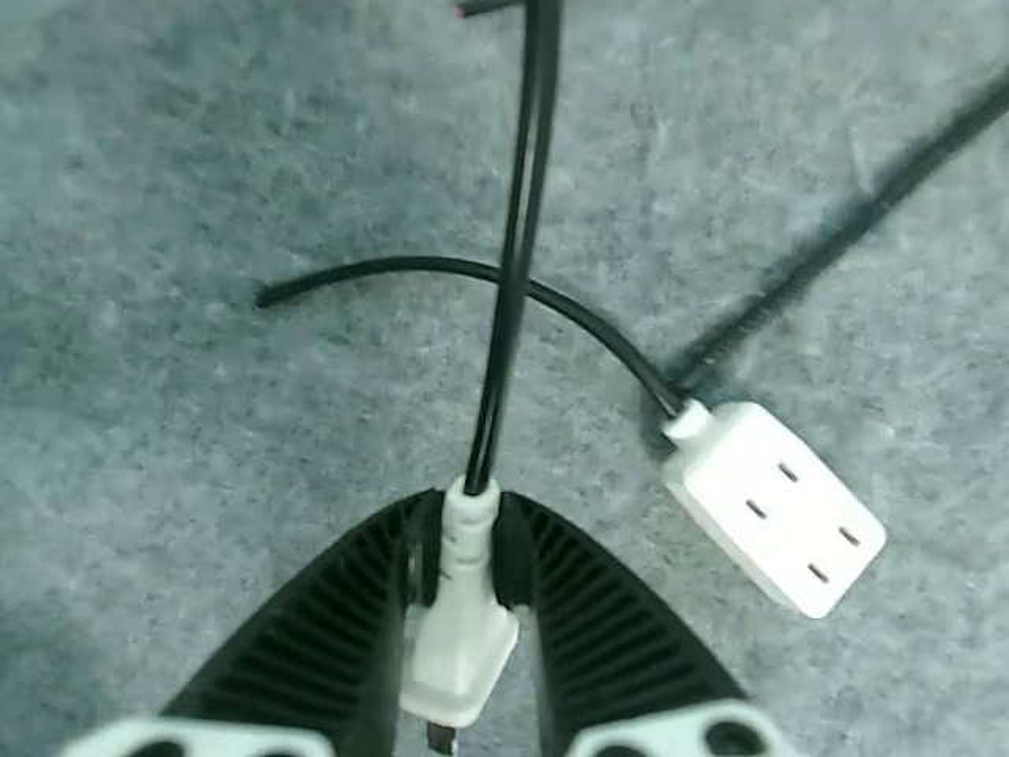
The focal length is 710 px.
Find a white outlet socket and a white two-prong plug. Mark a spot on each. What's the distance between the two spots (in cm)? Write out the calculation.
White outlet socket: at (773, 505), depth ≈ 16.5 cm
White two-prong plug: at (457, 639), depth ≈ 12.0 cm
Difference across the image ≈ 7.0 cm
Depth difference = 16.5 - 12.0 = 4.5 cm
Distance = √(difference across the image² + depth difference²) = √(7.0² + 4.5²) = 8.3 cm
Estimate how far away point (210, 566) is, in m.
0.21
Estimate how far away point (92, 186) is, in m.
0.19
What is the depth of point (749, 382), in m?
0.18
